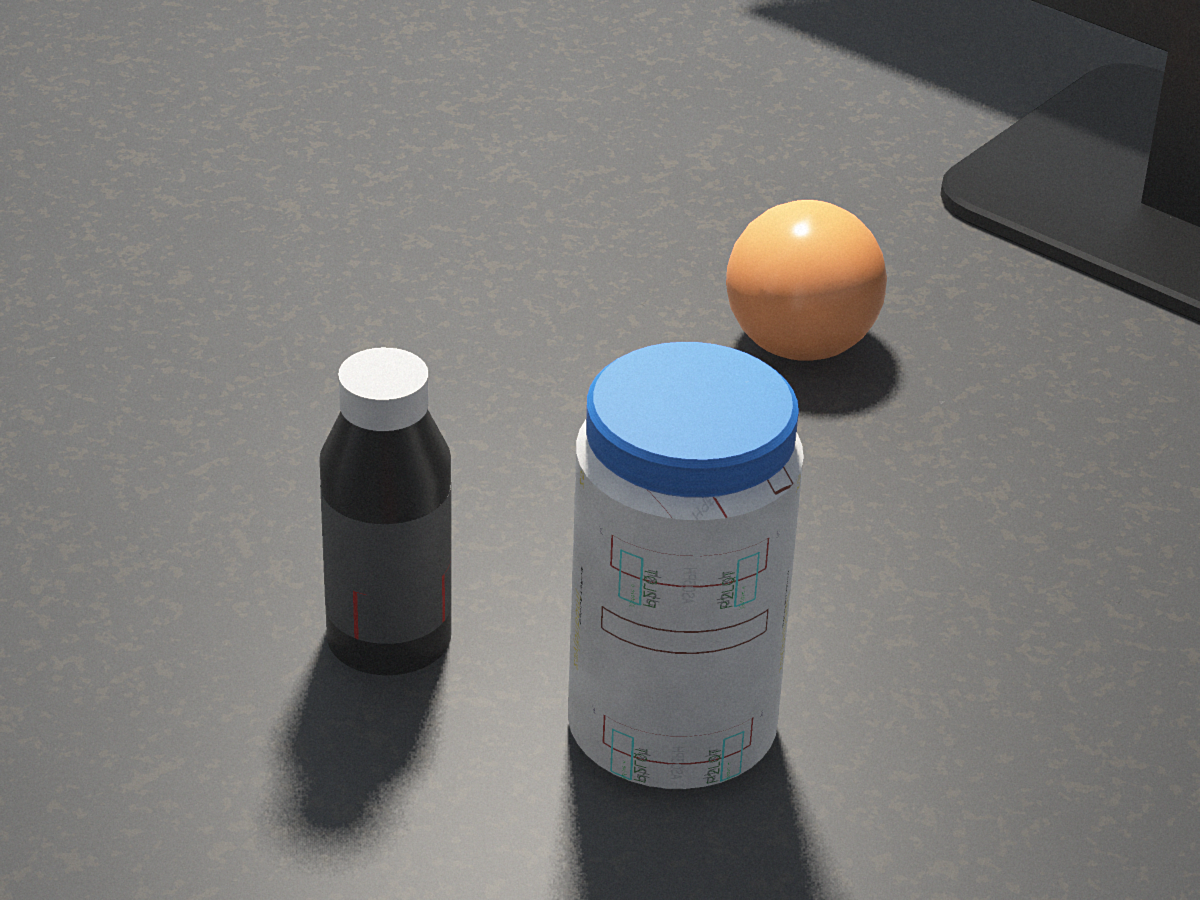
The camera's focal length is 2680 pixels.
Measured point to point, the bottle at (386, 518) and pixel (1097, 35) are 59.4 centimetres apart.
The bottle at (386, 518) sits 90.8 centimetres from the camera.
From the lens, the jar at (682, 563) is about 84.2 centimetres away.
